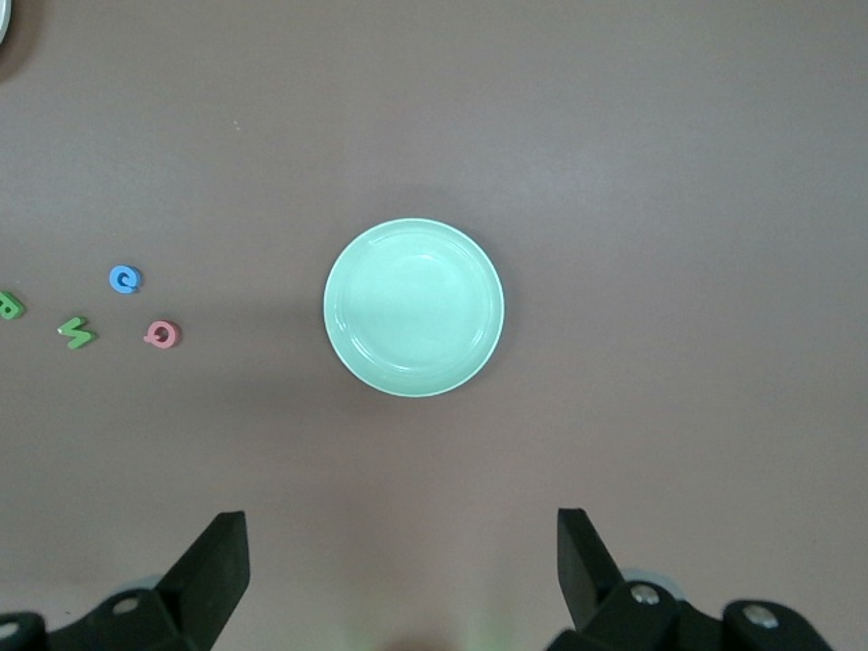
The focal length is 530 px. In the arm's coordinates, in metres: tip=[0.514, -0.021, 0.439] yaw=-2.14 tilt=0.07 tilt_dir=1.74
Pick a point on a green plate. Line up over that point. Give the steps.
Green plate: pixel (414, 292)
Spot straight below the gripper: (444, 316)
Offset right in the picture ≈ -0.034 m
Offset up in the picture ≈ 0.028 m
Picture right, in the arm's axes = (cos(yaw), sin(yaw)) = (cos(-2.14), sin(-2.14)) = (-0.539, -0.842)
Picture up, in the arm's axes = (-sin(yaw), cos(yaw)) = (0.842, -0.539)
Move = offset right · picture right + offset up · picture up = -0.034 · (-0.539, -0.842) + 0.028 · (0.842, -0.539) = (0.042, 0.014) m
New position = tip + move = (0.514, -0.021) + (0.042, 0.014) = (0.556, -0.007) m
Distance to move = √(0.042² + 0.014²) = 0.044 m
Lined up before the move (within 0.02 m)? 0.044 ≥ 0.02, so no
